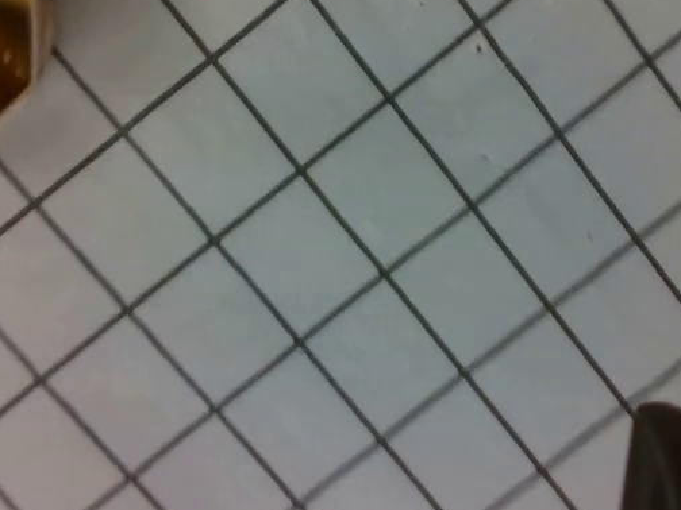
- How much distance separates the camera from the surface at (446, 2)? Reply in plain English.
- About 11 inches.
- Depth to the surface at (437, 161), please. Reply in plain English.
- Roughly 12 inches.
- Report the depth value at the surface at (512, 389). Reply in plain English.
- The surface at (512, 389) sits about 12 inches away.
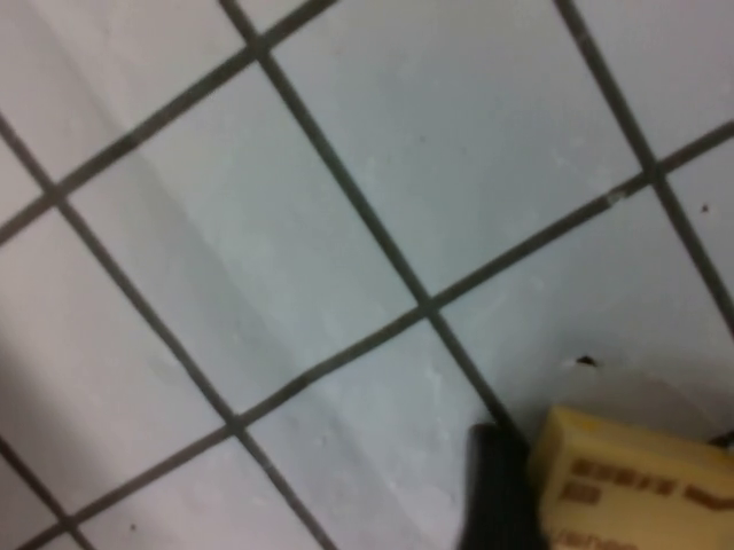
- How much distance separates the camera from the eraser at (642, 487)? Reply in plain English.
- About 5 inches.
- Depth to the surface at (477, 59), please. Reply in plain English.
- Roughly 4 inches.
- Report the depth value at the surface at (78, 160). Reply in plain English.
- The surface at (78, 160) sits about 5 inches away.
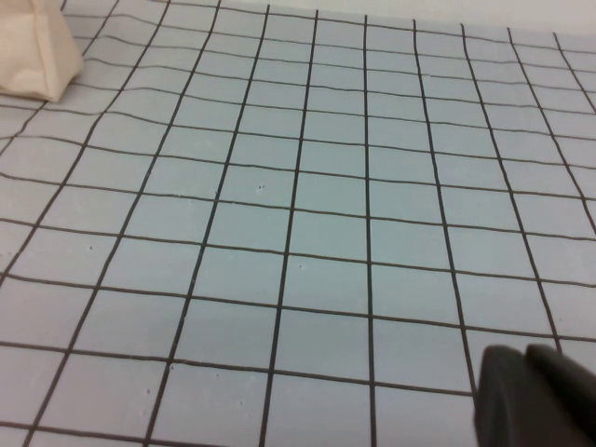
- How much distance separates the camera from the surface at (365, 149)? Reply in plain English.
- About 17 inches.
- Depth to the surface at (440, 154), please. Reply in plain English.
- Roughly 17 inches.
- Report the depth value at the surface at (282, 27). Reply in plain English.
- The surface at (282, 27) sits about 22 inches away.
